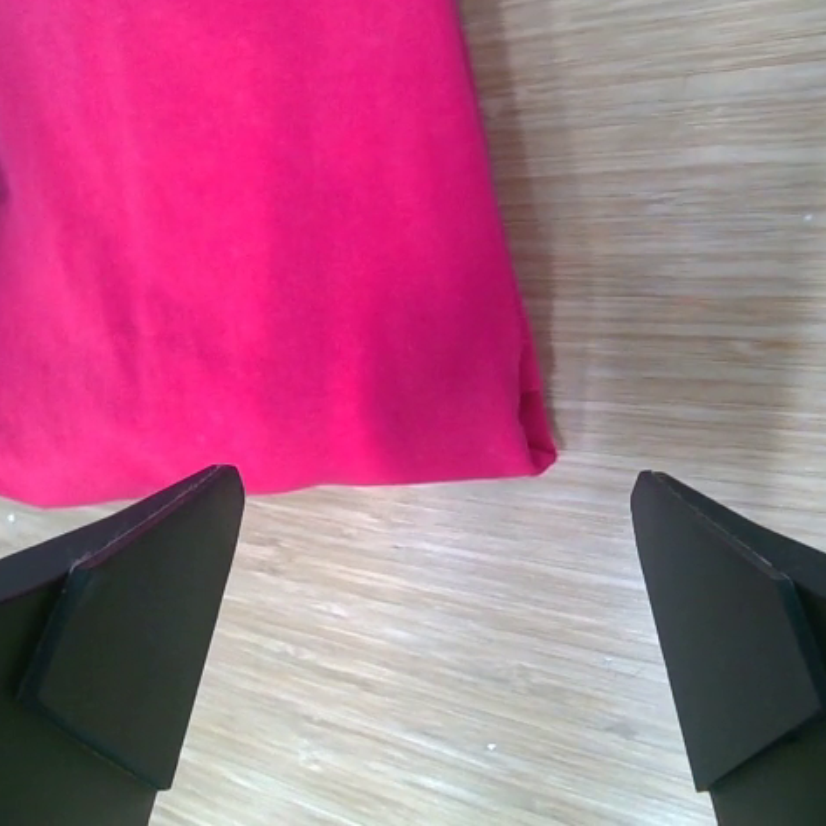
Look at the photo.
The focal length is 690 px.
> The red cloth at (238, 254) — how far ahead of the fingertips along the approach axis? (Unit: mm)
approximately 92 millimetres
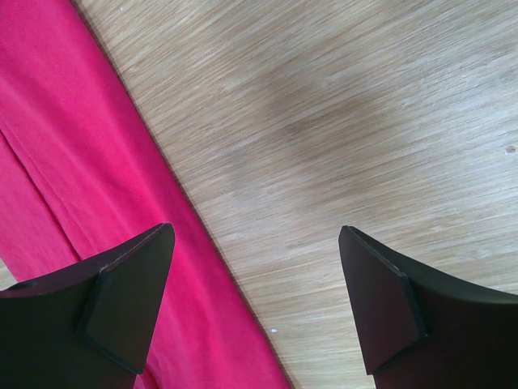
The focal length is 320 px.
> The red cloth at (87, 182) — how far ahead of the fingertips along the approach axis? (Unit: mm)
approximately 80 millimetres
